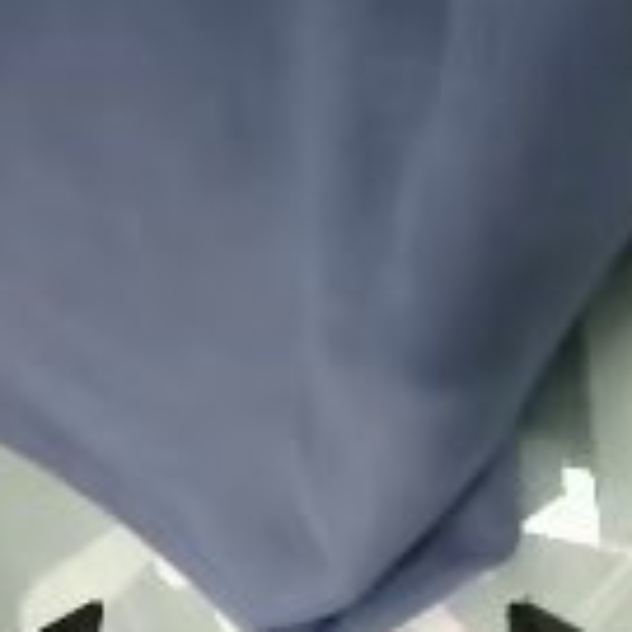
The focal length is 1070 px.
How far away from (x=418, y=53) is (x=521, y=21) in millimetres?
19

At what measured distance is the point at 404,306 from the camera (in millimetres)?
196

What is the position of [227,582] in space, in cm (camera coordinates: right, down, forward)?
(-2.3, 6.9, 27.2)

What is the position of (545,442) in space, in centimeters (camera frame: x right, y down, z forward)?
(4.1, 2.3, 19.3)

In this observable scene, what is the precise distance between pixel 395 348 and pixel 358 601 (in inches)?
2.85

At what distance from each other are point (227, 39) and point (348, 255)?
45 mm

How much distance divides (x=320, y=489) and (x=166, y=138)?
0.268 ft

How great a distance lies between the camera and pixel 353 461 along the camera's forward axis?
0.729 ft

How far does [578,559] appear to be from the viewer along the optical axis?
198mm

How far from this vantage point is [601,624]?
200 millimetres

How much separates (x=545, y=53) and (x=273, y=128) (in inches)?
2.26

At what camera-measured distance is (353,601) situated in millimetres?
243

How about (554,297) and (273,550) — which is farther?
(273,550)

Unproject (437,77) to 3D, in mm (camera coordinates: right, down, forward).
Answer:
(19, -37, 174)

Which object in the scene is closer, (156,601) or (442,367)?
(442,367)

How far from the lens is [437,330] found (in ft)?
0.635

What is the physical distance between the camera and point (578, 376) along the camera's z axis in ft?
0.598

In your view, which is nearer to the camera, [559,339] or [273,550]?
[559,339]

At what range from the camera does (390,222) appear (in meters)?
0.191

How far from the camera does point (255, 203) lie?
212 millimetres

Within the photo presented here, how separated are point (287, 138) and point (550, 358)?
0.203 ft
